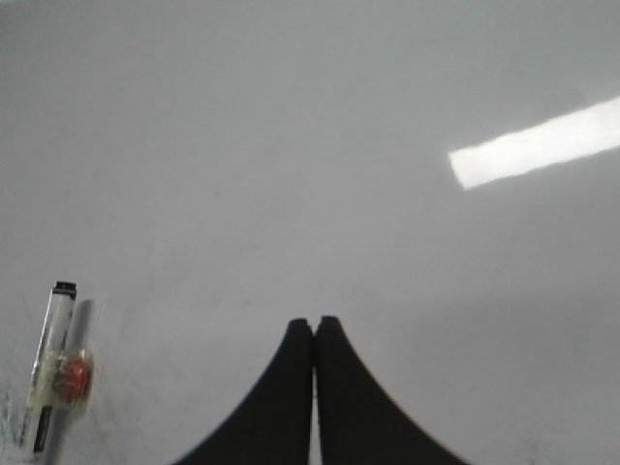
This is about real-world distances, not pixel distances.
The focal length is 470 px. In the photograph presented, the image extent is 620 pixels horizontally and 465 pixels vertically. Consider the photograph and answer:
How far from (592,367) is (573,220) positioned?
58mm

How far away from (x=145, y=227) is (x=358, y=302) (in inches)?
7.00

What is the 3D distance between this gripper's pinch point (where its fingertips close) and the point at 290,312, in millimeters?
142

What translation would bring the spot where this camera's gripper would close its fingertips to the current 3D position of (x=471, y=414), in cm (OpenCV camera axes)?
(6.5, 4.8, 8.1)

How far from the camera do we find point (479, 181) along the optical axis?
0.222 m

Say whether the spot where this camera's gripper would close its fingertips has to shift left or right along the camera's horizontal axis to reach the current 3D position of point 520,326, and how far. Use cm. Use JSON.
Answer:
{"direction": "right", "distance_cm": 8.5}

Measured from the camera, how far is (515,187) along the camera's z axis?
213mm

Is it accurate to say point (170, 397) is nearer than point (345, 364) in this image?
No

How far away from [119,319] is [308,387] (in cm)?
27.9

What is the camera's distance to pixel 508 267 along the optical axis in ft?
0.675

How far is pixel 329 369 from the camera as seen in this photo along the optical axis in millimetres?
88

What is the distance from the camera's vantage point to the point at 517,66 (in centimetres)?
22.7

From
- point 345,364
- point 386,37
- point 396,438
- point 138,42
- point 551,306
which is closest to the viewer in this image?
point 396,438

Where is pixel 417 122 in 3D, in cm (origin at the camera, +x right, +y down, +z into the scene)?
(5.4, -5.2, 24.8)

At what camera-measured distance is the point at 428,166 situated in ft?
0.780

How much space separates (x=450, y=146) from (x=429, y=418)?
0.414 feet

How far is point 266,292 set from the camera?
27.0 centimetres

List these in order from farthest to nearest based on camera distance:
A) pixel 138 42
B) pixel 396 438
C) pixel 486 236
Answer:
pixel 138 42 > pixel 486 236 > pixel 396 438

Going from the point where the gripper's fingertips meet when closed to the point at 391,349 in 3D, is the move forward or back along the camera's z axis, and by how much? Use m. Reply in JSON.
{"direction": "forward", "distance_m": 0.105}

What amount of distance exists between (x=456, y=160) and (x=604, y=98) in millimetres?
65

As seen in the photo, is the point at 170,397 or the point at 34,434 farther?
the point at 34,434

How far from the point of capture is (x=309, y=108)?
28.8 centimetres

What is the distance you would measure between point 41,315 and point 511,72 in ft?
1.226

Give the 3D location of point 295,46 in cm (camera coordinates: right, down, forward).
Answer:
(-1.2, -11.4, 30.7)

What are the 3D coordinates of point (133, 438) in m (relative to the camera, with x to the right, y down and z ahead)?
(-0.110, 0.132, 0.292)

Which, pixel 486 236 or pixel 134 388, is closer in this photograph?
pixel 486 236

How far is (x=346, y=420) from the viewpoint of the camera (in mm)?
73
